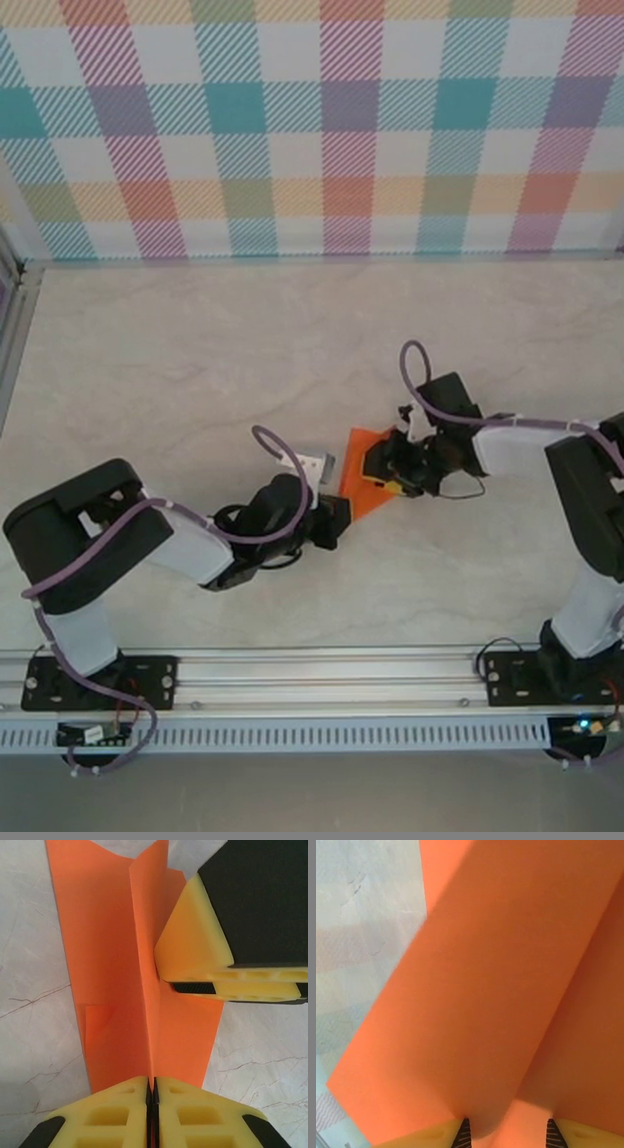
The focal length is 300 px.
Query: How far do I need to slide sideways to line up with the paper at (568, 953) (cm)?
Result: Right: 1.3 cm
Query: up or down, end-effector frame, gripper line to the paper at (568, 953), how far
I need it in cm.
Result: Up: 5.7 cm
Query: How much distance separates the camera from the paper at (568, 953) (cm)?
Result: 6.6 cm
